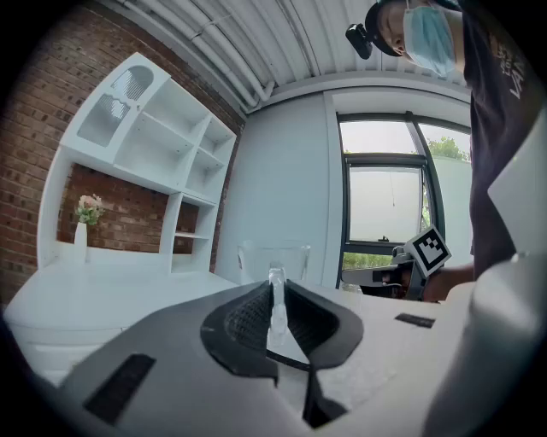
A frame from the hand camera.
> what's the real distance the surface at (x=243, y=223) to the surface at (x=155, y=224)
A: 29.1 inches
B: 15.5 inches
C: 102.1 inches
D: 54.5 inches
A: 29.1 inches
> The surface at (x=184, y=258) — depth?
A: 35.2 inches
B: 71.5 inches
A: 35.2 inches
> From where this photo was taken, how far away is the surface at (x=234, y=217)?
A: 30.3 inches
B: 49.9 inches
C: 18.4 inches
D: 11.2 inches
B: 49.9 inches
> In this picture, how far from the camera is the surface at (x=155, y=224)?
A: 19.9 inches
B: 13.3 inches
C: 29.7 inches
C: 29.7 inches
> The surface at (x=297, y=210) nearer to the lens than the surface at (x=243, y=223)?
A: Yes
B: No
A: Yes
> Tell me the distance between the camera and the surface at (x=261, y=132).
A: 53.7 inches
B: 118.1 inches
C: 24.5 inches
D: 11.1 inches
A: 53.7 inches
